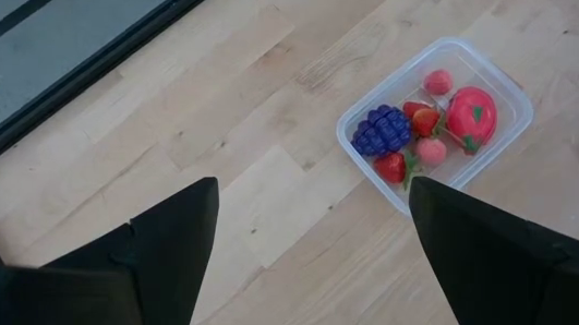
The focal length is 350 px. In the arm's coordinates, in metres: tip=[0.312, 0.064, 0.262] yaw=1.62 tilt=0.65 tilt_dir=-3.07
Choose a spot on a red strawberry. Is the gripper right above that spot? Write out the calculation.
Red strawberry: at (426, 118)
Going straight down, the gripper lands at: (300, 229)
Error right in the image: about 0.127 m
Error up in the image: about 0.105 m
Image right, in the arm's axes = (cos(yaw), sin(yaw)) = (cos(1.62), sin(1.62)) = (-0.049, 0.999)
Image up, in the arm's axes = (-sin(yaw), cos(yaw)) = (-0.999, -0.049)
Move = error right * image right + error up * image up = 0.127 * (-0.049, 0.999) + 0.105 * (-0.999, -0.049) = (-0.111, 0.122) m
Target = tip + move = (0.312, 0.064) + (-0.111, 0.122) = (0.201, 0.186) m
Distance to move = sqrt((-0.111)^2 + 0.122^2) = 0.165 m
Lined up (within 0.02 m)? 0.165 >= 0.02, so no
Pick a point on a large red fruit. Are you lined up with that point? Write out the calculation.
Large red fruit: at (472, 113)
Going straight down, the gripper lands at: (300, 229)
Error right in the image: about 0.170 m
Error up in the image: about 0.107 m
Image right, in the arm's axes = (cos(yaw), sin(yaw)) = (cos(1.62), sin(1.62)) = (-0.049, 0.999)
Image up, in the arm's axes = (-sin(yaw), cos(yaw)) = (-0.999, -0.049)
Move = error right * image right + error up * image up = 0.170 * (-0.049, 0.999) + 0.107 * (-0.999, -0.049) = (-0.115, 0.165) m
Target = tip + move = (0.312, 0.064) + (-0.115, 0.165) = (0.197, 0.229) m
Distance to move = sqrt((-0.115)^2 + 0.165^2) = 0.201 m
Lined up (within 0.02 m)? 0.201 >= 0.02, so no
